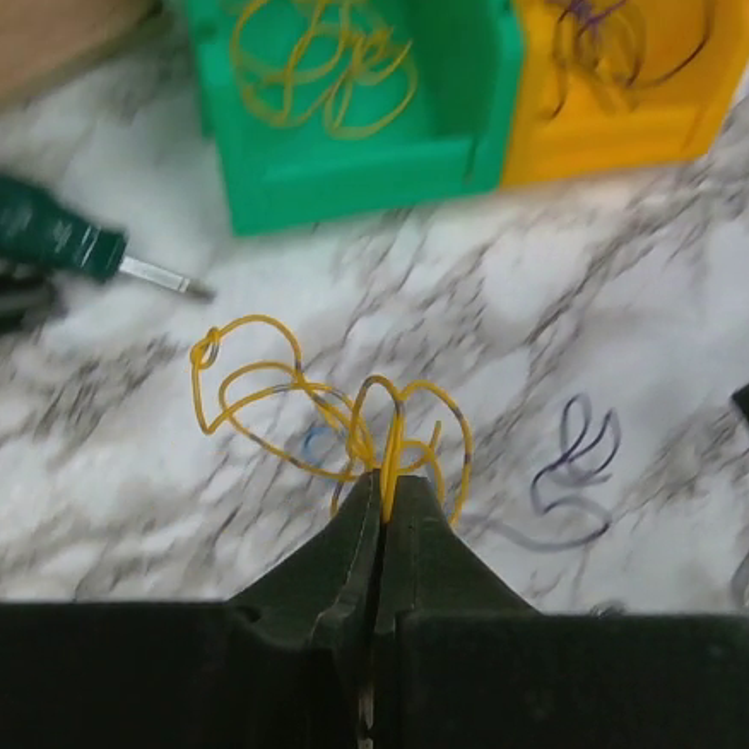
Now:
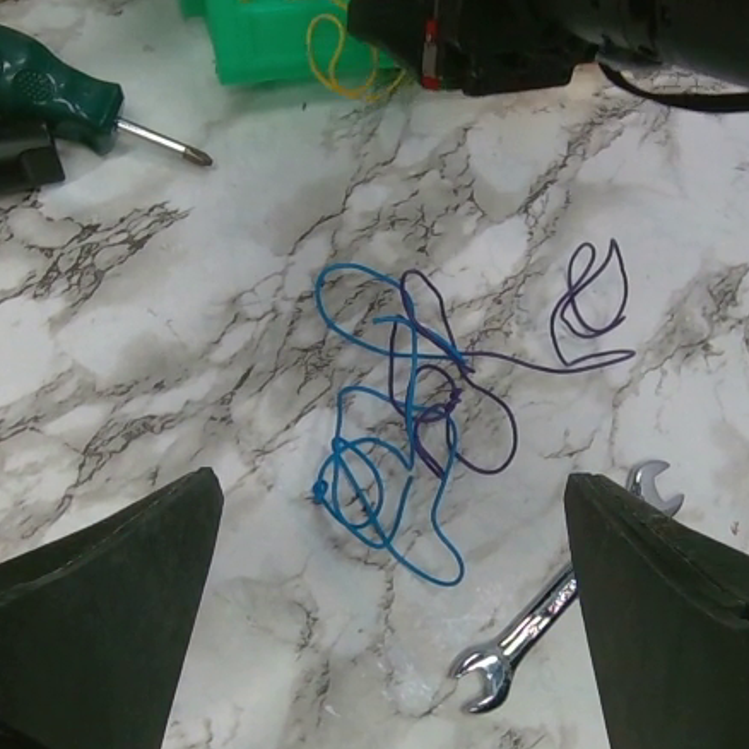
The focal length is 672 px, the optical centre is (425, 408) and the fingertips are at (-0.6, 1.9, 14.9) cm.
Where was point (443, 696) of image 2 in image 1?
out of view
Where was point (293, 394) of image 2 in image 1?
[274, 536]
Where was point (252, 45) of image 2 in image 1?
[268, 205]
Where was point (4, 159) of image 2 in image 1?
[4, 318]
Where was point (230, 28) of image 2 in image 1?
[247, 193]
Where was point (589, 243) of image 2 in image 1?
[586, 396]
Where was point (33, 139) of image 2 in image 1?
[33, 296]
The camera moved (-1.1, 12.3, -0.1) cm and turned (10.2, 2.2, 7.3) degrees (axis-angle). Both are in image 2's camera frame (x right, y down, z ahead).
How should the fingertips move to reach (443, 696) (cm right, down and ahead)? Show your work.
In image 1: out of view, so can't triangulate
Depth: about 27.1 cm
Right of the camera = (x - centre x) * depth / focal length = (443 - 425) * 27.1 / 672 = 0.7 cm
Down from the camera = (y - centre y) * depth / focal length = (696 - 408) * 27.1 / 672 = 11.6 cm
From the fingertips = (right, down, depth) - fingertips = (0.7, 11.6, 27.1) - (-0.6, 1.9, 14.9) = (1.3, 9.7, 12.2) cm
Between the fingers? no
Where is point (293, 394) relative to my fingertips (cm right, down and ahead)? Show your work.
In image 1: (274, 536)
Lens distortion: small
Without the rotation = (274, 536) rotated by (-10.2, -2.2, -7.3) degrees = (264, 689)
Shift in y = 689 - 394 = 295 px
Pixels from centre = 689 - 408 = 281 px
Depth = (focal length * move down - pixels from centre * move ahead) / shift = (672 * 12.3 - 281 * (-0.1)) / 295 = (8265.6 - (-28.1)) / 295 = 8293.7 / 295 = 28.1 cm
Right of the camera = (x - centre x) * depth / focal length = (293 - 425) * 28.1 / 672 = -5.5 cm
Down from the camera = (y - centre y) * depth / focal length = (394 - 408) * 28.1 / 672 = -0.6 cm
From the fingertips = (right, down, depth) - fingertips = (-5.5, -0.6, 28.1) - (-0.6, 1.9, 14.9) = (-4.9, -2.5, 13.2) cm
Between the fingers? no
